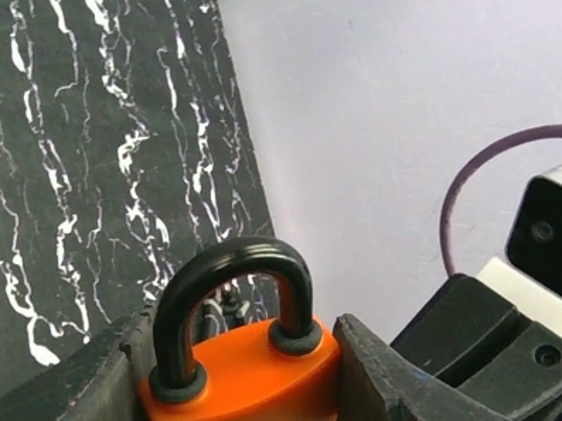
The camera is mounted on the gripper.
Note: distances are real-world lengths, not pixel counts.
What's the length of the vector from the spot at pixel 255,164 to the spot at pixel 445,165?
approx. 0.227 m

The spot at pixel 24,126 to the spot at pixel 333,122, how far?
approx. 0.393 m

Let me know whether the spot at pixel 545,368 is farther from the camera than 0.15 m.
yes

